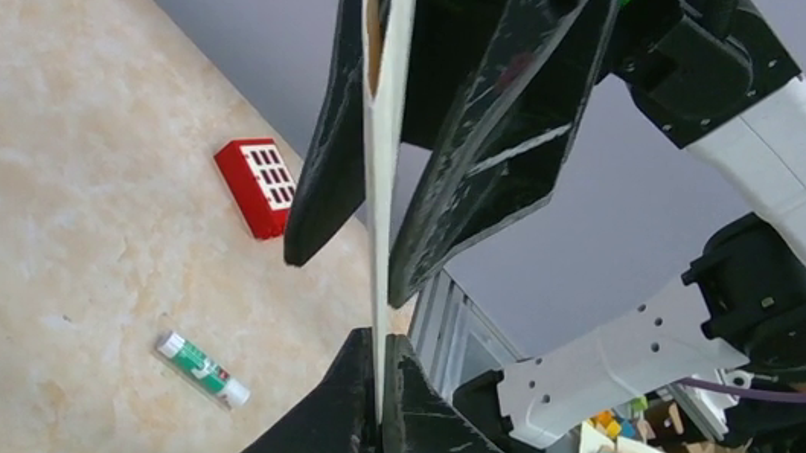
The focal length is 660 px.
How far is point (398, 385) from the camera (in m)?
0.109
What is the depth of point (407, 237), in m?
0.150
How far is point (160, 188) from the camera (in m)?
0.597
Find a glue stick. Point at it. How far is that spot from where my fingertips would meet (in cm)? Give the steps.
Where the fingertips would meet: at (377, 351), depth ≈ 14.9 cm
Glue stick: at (175, 348), depth ≈ 51.0 cm
Ahead = object depth - fingertip depth = 51.0 - 14.9 = 36.1 cm
Right of the fingertips ≈ -15.6 cm
Down from the fingertips ≈ 4.5 cm
Straight-line distance = √(ahead² + right² + down²) = √(36.1² + (-15.6)² + 4.5²) = 39.6 cm
